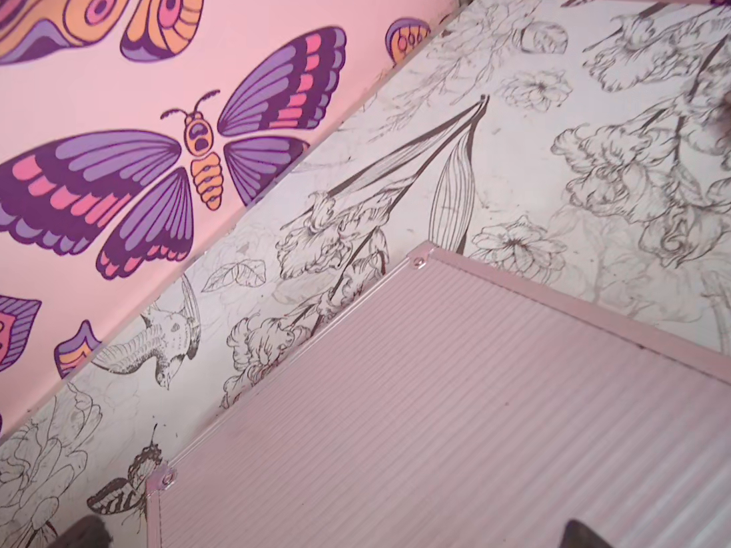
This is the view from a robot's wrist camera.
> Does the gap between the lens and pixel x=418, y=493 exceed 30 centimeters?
no
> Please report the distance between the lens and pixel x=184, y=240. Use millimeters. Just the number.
454
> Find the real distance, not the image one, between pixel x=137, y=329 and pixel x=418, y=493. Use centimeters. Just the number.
31.0
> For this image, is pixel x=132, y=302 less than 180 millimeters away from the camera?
no
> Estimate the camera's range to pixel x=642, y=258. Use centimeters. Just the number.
30.0
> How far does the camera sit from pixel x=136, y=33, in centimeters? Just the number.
36.1
